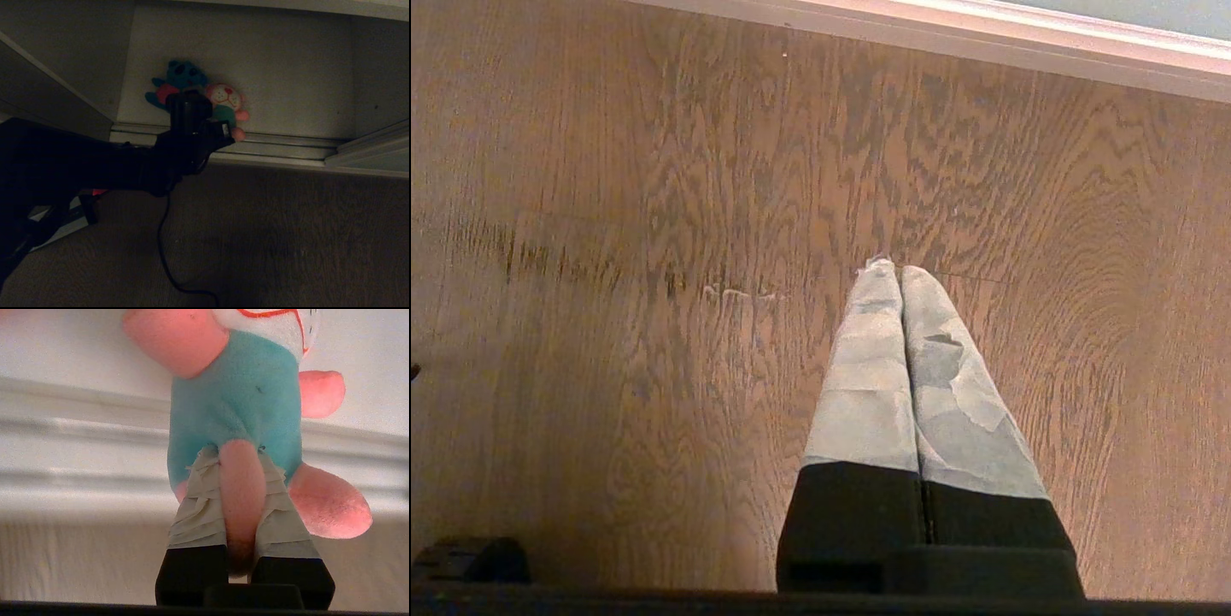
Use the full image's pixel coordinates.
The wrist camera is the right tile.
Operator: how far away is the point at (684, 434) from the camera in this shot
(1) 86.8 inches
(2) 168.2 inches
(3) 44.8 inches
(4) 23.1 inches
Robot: 4
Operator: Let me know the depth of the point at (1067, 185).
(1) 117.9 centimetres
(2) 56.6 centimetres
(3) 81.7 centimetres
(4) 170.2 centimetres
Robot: 2
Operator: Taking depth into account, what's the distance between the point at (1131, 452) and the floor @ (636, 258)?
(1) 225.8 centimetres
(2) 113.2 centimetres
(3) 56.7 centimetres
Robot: 3
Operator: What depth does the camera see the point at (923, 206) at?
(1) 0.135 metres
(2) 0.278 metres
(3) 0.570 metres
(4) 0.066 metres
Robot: 3
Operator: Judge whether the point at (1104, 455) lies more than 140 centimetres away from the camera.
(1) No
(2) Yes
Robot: 1
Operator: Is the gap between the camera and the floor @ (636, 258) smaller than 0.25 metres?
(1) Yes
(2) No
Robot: 2
